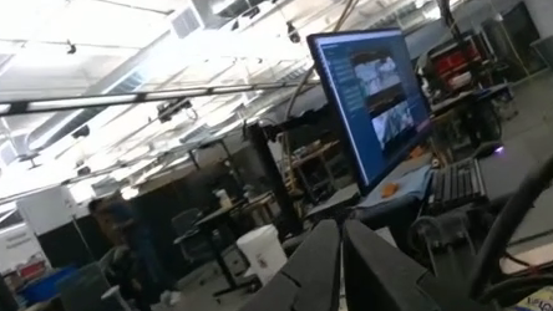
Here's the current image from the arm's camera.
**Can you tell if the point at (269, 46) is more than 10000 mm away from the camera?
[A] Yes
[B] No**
B

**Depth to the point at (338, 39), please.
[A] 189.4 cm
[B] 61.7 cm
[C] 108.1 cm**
C

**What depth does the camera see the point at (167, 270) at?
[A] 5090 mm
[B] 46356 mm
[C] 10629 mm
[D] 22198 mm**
A

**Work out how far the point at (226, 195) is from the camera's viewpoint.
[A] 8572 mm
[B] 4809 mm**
B

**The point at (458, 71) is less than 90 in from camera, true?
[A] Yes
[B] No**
B

